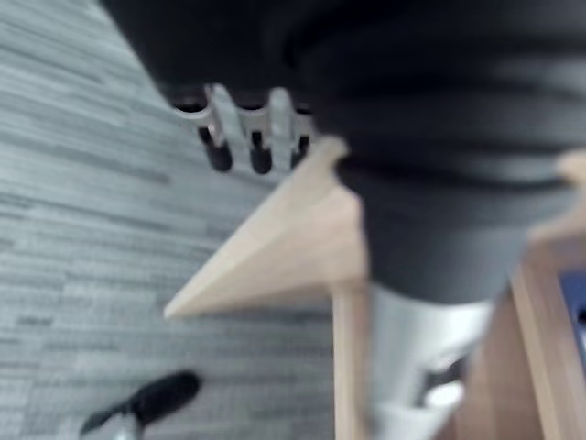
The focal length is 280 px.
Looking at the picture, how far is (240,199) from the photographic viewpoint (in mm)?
740

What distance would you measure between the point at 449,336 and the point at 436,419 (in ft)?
0.28

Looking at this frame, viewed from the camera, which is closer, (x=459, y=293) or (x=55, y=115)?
(x=459, y=293)

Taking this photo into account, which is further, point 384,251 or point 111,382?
point 111,382

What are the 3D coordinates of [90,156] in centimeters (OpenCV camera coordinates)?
(-46.3, -15.0, 60.7)

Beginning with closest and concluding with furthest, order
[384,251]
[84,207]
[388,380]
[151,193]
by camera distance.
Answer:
[384,251]
[388,380]
[84,207]
[151,193]

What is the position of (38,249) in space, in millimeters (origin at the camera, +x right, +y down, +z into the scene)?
(-489, 46, 512)

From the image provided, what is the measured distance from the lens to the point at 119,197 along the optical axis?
0.61 m

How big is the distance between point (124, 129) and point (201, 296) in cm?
59.6

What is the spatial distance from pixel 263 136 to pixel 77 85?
30.04 inches

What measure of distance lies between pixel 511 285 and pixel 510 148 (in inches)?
18.72

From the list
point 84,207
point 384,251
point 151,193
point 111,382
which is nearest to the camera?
point 384,251

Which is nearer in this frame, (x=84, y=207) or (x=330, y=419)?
(x=84, y=207)

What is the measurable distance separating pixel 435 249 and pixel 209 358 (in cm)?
62.7

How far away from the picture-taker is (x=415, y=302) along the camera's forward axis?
92 millimetres

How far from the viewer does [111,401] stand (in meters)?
0.49

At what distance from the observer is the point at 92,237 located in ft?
1.83

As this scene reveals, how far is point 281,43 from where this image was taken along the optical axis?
5.0 cm

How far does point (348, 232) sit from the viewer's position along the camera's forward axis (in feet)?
0.47

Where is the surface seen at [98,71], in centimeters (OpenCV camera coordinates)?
(-49.7, -37.2, 67.7)

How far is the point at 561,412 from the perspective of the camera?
0.36m

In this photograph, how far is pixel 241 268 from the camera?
189mm

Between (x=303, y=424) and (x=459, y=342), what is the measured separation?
67.5cm
